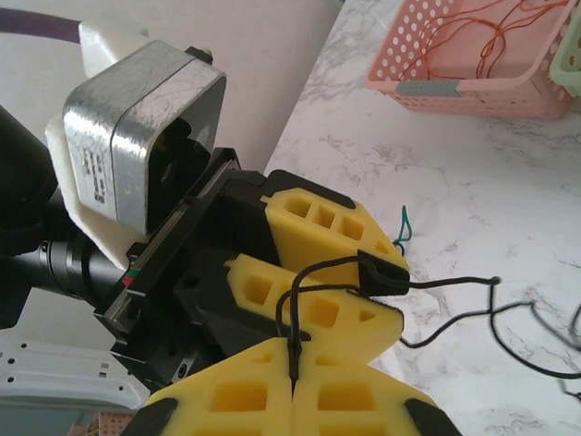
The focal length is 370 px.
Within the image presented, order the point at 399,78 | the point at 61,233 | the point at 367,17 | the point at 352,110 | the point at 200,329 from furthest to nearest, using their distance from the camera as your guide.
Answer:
1. the point at 367,17
2. the point at 352,110
3. the point at 399,78
4. the point at 61,233
5. the point at 200,329

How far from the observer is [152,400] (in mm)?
63

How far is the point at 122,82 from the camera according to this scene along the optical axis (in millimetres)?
92

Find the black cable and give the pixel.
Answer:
(294, 315)

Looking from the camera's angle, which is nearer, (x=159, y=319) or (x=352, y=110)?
(x=159, y=319)

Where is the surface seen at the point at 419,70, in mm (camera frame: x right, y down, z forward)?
(170, -193, 477)

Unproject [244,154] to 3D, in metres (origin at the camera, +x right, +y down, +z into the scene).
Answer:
(-0.100, -0.137, 0.793)

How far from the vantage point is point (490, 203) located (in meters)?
0.358

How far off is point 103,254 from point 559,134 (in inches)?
14.99

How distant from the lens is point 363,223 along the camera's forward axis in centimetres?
15.1

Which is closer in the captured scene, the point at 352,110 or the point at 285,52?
the point at 352,110

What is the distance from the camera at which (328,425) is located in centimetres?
5.8

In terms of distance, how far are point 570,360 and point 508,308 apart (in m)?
0.056

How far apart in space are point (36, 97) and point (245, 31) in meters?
0.394

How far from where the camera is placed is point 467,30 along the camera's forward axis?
1.488ft

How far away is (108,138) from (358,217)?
0.098 metres

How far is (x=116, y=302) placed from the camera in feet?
0.430

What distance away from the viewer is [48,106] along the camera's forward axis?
1.950 ft
